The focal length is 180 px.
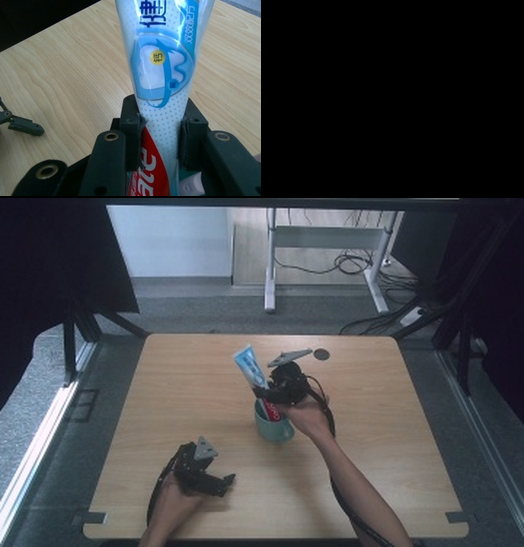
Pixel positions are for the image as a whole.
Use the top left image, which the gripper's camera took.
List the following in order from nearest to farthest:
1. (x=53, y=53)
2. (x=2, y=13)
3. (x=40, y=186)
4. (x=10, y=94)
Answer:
(x=40, y=186)
(x=10, y=94)
(x=53, y=53)
(x=2, y=13)

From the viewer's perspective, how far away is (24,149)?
0.798ft

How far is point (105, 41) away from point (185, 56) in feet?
0.953

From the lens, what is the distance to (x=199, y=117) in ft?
0.250

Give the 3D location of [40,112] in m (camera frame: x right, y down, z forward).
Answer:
(-0.134, 0.021, 0.272)

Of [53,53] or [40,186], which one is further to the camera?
[53,53]

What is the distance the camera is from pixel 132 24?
0.222 ft

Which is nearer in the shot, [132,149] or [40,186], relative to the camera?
[40,186]

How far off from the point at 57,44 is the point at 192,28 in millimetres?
340

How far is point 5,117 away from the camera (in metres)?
0.217

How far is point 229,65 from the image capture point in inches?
10.44

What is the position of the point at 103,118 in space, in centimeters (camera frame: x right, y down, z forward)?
(-3.8, 2.9, 25.0)

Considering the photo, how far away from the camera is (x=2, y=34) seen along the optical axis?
1010 mm

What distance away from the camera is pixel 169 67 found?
0.070m

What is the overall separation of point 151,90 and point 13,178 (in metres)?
0.238

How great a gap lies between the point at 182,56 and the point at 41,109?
259 millimetres

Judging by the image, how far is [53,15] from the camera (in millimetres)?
1074

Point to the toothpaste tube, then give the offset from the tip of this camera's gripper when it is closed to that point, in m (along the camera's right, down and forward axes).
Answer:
(163, 68), offset (-0.002, -0.018, -0.041)
